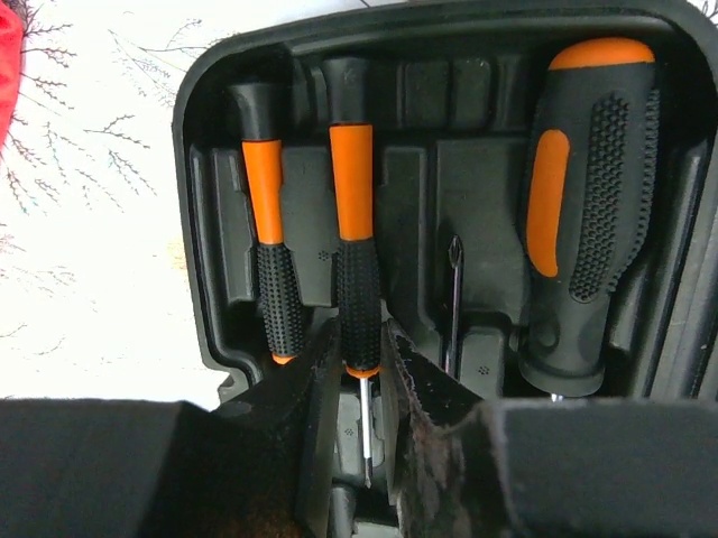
Where along the depth axis is the larger screwdriver at (595, 150), counting from the camera (centimetres)? A rough figure will do. Say it as you would aloud. ten centimetres
In which direction and by how much should the end effector translate sideways to align with the larger screwdriver at (595, 150) (centimetres)? A rough figure will do. Say it as you would aloud. right: six centimetres
